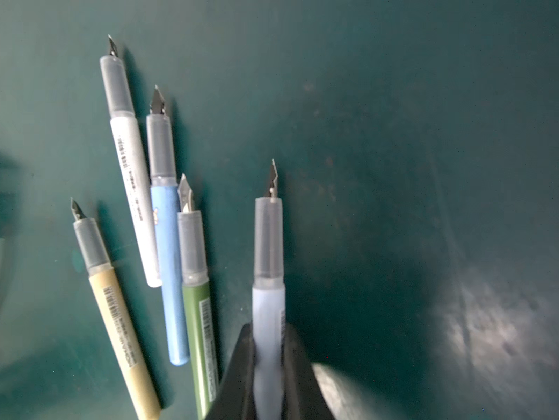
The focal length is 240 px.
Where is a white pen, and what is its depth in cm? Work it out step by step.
Pixel: (121, 110)
Opposite edges: (108, 54), (160, 285)
Size in pixels = sqrt((160 - 108)^2 + (285 - 54)^2) = 237 px
True size ≈ 11.1 cm
Depth = focal length * true size / size in pixels = 240 * 11.1 / 237 = 11.2 cm
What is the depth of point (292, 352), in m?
0.07
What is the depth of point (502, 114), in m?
0.07
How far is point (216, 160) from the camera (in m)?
0.11
